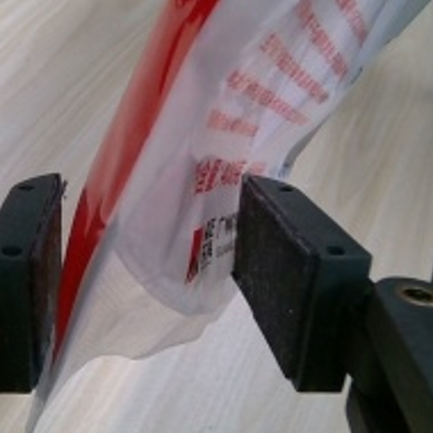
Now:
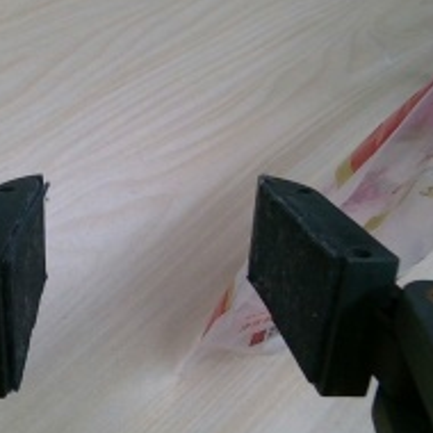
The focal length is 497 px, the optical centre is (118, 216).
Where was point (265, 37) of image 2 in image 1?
out of view
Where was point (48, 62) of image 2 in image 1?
out of view
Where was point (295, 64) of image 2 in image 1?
[60, 9]
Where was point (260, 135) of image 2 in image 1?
[22, 113]
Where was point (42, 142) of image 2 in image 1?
out of view
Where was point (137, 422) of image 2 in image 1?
out of view
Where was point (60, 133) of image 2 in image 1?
out of view
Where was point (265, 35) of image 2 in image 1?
out of view
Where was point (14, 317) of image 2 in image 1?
on the gripper
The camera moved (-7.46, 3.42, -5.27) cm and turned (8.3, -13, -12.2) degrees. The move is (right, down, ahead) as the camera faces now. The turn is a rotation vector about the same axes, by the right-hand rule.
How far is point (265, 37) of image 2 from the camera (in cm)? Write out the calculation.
In image 1: out of view, so can't triangulate
Depth ≈ 38.3 cm
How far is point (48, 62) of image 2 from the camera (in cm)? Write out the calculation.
In image 1: out of view, so can't triangulate
Depth ≈ 32.5 cm
